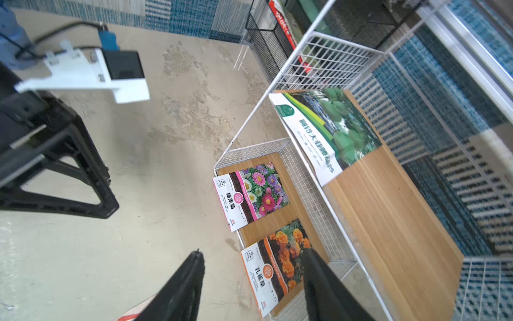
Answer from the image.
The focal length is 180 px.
To line up with the orange-flowered seed bag located at (277, 266), the gripper must shift right.
For the fingertips to be even with the orange-flowered seed bag located at (277, 266), the arm must advance 7.2 inches.
For the arm to point straight at the orange-flowered seed bag located at (277, 266), its up/down shift in the gripper's own frame is 10.6 inches down.
